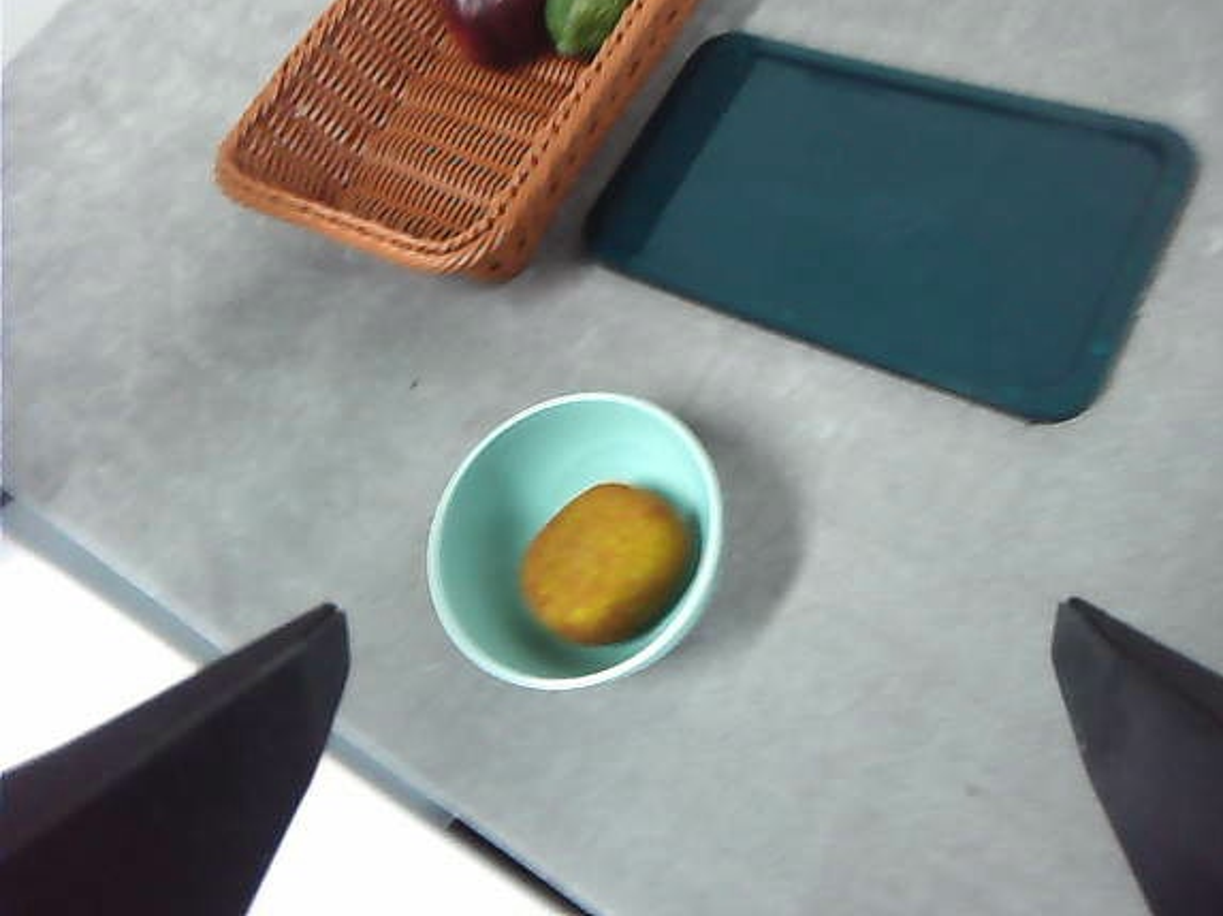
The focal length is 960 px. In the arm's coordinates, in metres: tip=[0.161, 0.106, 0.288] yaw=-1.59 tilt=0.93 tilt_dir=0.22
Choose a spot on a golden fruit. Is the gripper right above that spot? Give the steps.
Golden fruit: at (611, 564)
Where the gripper would land: (912, 842)
Offset right in the image ≈ -0.102 m
Offset up in the image ≈ 0.096 m
Image right, in the arm's axes = (cos(yaw), sin(yaw)) = (cos(-1.59), sin(-1.59)) = (-0.019, -1.000)
Image up, in the arm's axes = (-sin(yaw), cos(yaw)) = (1.000, -0.019)
Move = offset right × image right + offset up × image up = -0.102 × (-0.019, -1.000) + 0.096 × (1.000, -0.019) = (0.098, 0.100) m
Target = tip + move = (0.161, 0.106) + (0.098, 0.100) = (0.259, 0.206) m
Distance to move = √(0.098² + 0.100²) = 0.140 m
Lined up (within 0.02 m)? 0.140 ≥ 0.02, so no
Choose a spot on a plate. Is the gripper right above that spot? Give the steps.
Plate: at (897, 210)
Where the gripper would land: (912, 842)
Offset right in the image ≈ 0.022 m
Offset up in the image ≈ 0.276 m
Image right, in the arm's axes = (cos(yaw), sin(yaw)) = (cos(-1.59), sin(-1.59)) = (-0.019, -1.000)
Image up, in the arm's axes = (-sin(yaw), cos(yaw)) = (1.000, -0.019)
Move = offset right × image right + offset up × image up = 0.022 × (-0.019, -1.000) + 0.276 × (1.000, -0.019) = (0.276, -0.027) m
Target = tip + move = (0.161, 0.106) + (0.276, -0.027) = (0.437, 0.079) m
Distance to move = √(0.276² + (-0.027)²) = 0.277 m
Lined up (within 0.02 m)? 0.277 ≥ 0.02, so no
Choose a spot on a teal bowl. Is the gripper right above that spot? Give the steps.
Teal bowl: at (481, 532)
Where the gripper would land: (912, 842)
Offset right in the image ≈ -0.164 m
Offset up in the image ≈ 0.118 m
Image right, in the arm's axes = (cos(yaw), sin(yaw)) = (cos(-1.59), sin(-1.59)) = (-0.019, -1.000)
Image up, in the arm's axes = (-sin(yaw), cos(yaw)) = (1.000, -0.019)
Move = offset right × image right + offset up × image up = -0.164 × (-0.019, -1.000) + 0.118 × (1.000, -0.019) = (0.121, 0.162) m
Target = tip + move = (0.161, 0.106) + (0.121, 0.162) = (0.282, 0.268) m
Distance to move = √(0.121² + 0.162²) = 0.202 m
Lined up (within 0.02 m)? 0.202 ≥ 0.02, so no
